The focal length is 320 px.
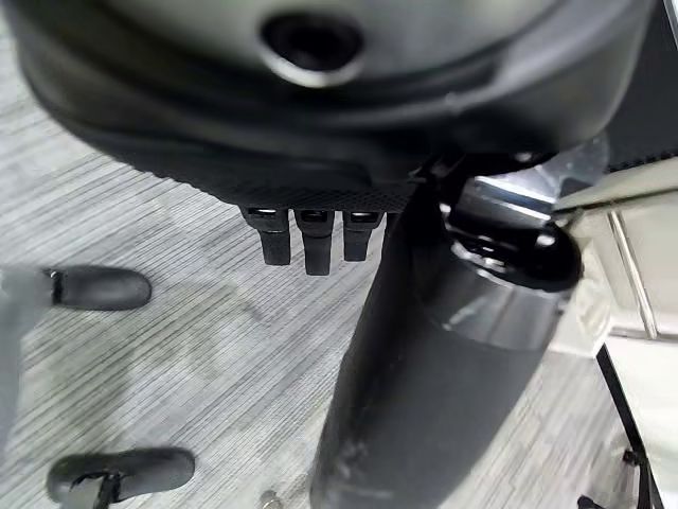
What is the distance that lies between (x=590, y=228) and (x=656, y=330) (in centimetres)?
35.8

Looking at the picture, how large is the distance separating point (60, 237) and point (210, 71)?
619 millimetres

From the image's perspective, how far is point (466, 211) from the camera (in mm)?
67

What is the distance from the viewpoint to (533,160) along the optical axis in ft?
0.202

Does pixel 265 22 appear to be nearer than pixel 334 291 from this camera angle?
Yes

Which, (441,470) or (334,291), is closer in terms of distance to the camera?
(441,470)

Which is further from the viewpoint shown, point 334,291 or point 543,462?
point 543,462

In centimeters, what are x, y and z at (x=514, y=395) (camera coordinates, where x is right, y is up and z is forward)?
(3.6, -2.9, 7.3)

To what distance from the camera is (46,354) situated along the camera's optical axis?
485 mm

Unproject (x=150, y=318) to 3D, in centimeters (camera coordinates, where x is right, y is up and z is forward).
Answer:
(-34.7, -8.8, 54.9)

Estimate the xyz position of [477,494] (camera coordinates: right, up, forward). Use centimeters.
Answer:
(34.6, -63.9, 90.3)

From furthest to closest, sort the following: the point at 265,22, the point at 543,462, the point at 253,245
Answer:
the point at 543,462, the point at 253,245, the point at 265,22

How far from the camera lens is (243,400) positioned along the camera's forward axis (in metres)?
0.626

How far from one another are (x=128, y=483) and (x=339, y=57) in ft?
2.207

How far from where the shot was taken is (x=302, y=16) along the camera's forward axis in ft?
0.143

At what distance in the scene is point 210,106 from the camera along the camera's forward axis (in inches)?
2.04

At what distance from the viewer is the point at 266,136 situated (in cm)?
5.6

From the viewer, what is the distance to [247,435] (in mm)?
629

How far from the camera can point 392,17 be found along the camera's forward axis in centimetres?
4.4

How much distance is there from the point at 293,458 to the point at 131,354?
1.229ft

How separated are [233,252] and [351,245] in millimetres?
510

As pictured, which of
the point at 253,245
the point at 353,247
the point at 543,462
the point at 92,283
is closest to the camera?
the point at 353,247

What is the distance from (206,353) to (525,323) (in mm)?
633
